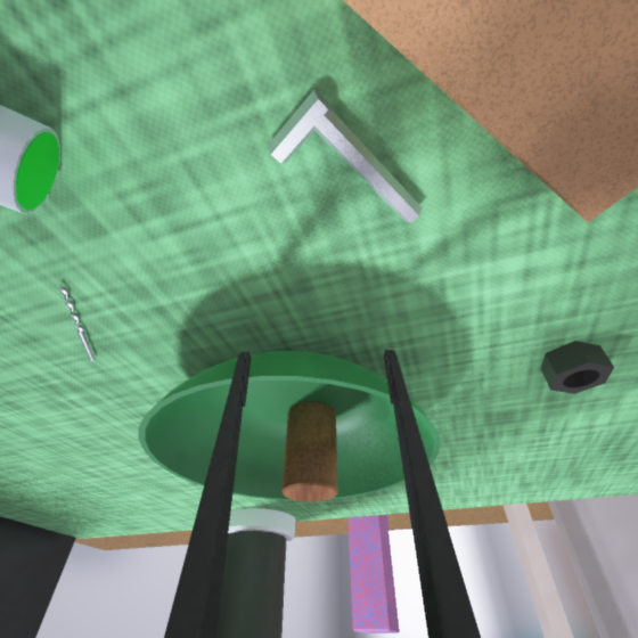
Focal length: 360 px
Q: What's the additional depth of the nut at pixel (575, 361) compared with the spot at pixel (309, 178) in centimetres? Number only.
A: 5.6
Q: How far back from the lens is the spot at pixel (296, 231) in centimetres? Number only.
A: 13.5
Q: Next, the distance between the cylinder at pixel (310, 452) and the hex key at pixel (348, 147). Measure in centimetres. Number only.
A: 15.3
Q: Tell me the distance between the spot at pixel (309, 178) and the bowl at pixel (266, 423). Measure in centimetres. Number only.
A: 17.0
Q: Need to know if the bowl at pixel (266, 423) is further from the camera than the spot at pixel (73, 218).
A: Yes.
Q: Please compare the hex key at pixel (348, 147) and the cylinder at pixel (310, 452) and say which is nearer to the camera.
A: hex key
